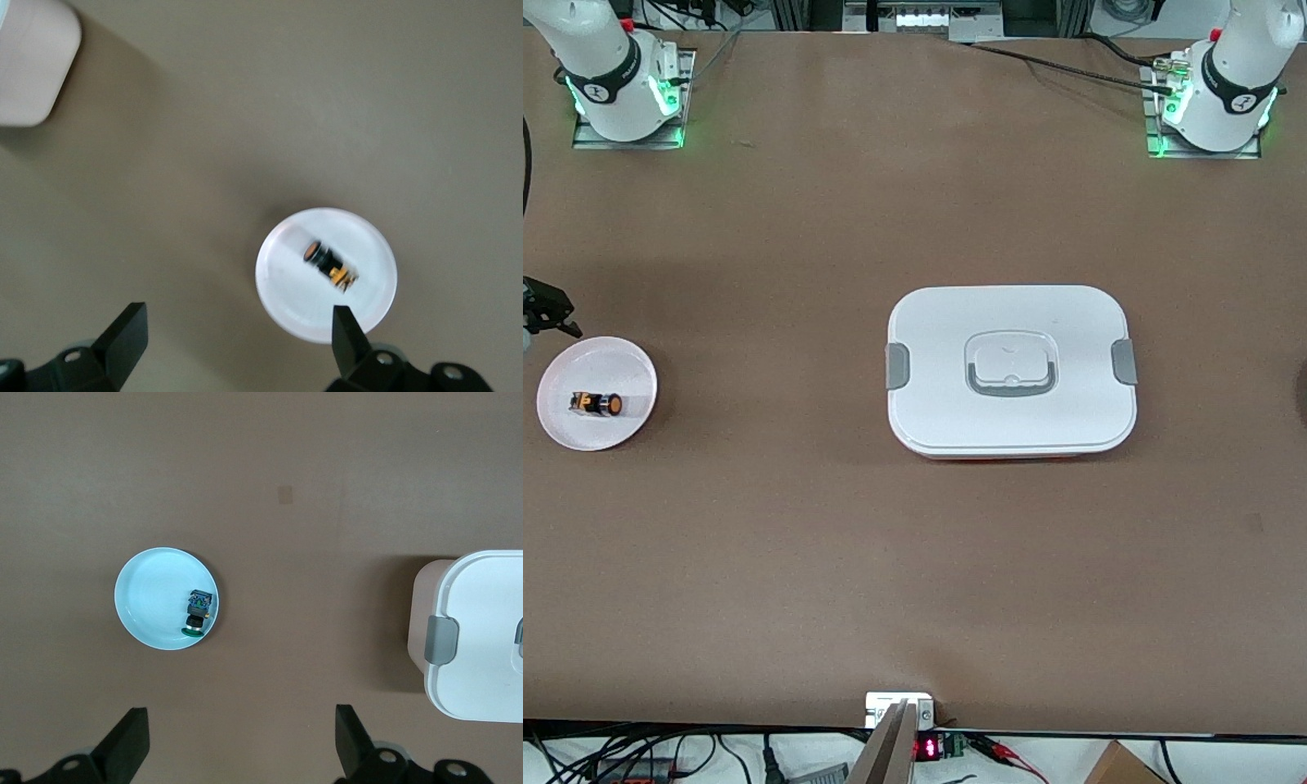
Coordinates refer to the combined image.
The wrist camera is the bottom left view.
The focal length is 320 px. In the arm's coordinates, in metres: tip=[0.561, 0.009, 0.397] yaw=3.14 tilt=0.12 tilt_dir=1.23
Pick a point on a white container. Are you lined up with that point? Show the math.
White container: at (482, 637)
Going straight down, the gripper lands at: (267, 581)
Offset right in the image ≈ 0.287 m
Offset up in the image ≈ -0.054 m
Image right, in the arm's axes = (cos(yaw), sin(yaw)) = (cos(3.14), sin(3.14)) = (-1.000, 0.002)
Image up, in the arm's axes = (-sin(yaw), cos(yaw)) = (-0.002, -1.000)
Move = offset right · image right + offset up · image up = 0.287 · (-1.000, 0.002) + (-0.054) · (-0.002, -1.000) = (-0.287, 0.055) m
Goal = tip + move = (0.561, 0.009) + (-0.287, 0.055) = (0.274, 0.064) m
Distance to move = √((-0.287)² + 0.055²) = 0.292 m
Lined up (within 0.02 m)? 0.292 ≥ 0.02, so no
